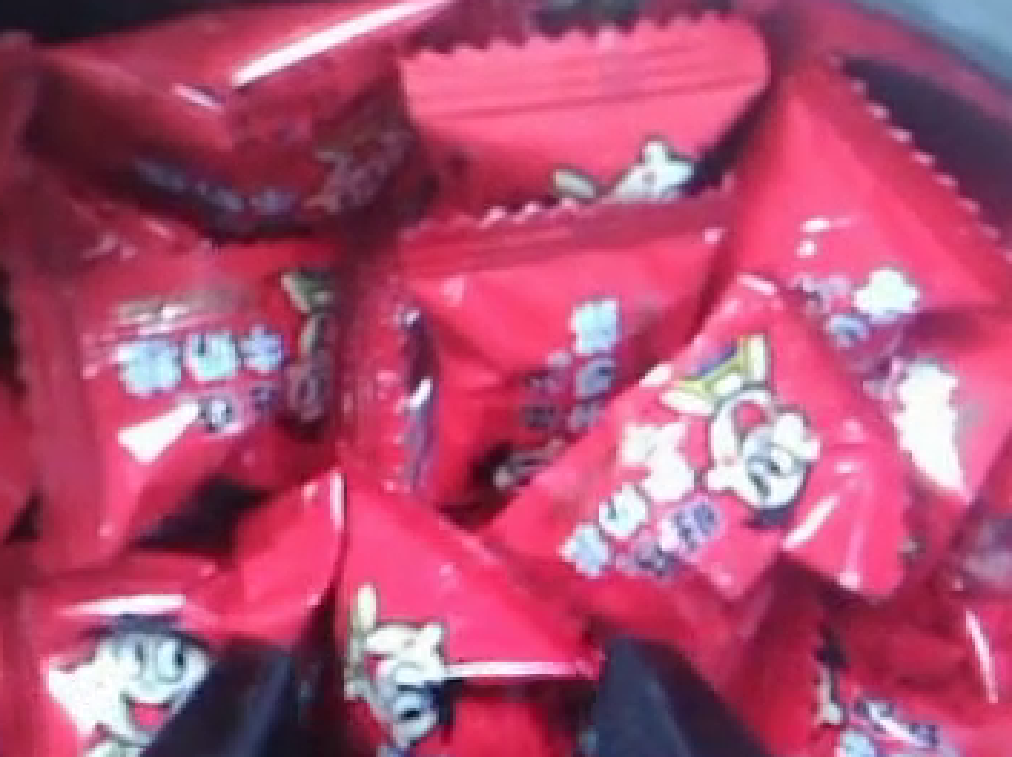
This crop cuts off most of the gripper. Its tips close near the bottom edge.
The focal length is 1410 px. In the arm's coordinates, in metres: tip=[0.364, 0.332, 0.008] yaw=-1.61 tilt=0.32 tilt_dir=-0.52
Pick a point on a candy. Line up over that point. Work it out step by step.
Candy: at (586, 113)
Where the gripper would land: (451, 740)
Gap right in the picture ≈ 0.008 m
Gap up in the picture ≈ 0.052 m
Picture right, in the arm's axes = (cos(yaw), sin(yaw)) = (cos(-1.61), sin(-1.61)) = (-0.039, -0.999)
Picture up, in the arm's axes = (-sin(yaw), cos(yaw)) = (0.999, -0.039)
Move = gap right · picture right + gap up · picture up = 0.008 · (-0.039, -0.999) + 0.052 · (0.999, -0.039) = (0.052, -0.010) m
New position = tip + move = (0.364, 0.332) + (0.052, -0.010) = (0.416, 0.322) m
Length of the move = √(0.052² + (-0.010)²) = 0.053 m
Already lined up (within 0.02 m)? 0.053 ≥ 0.02, so no
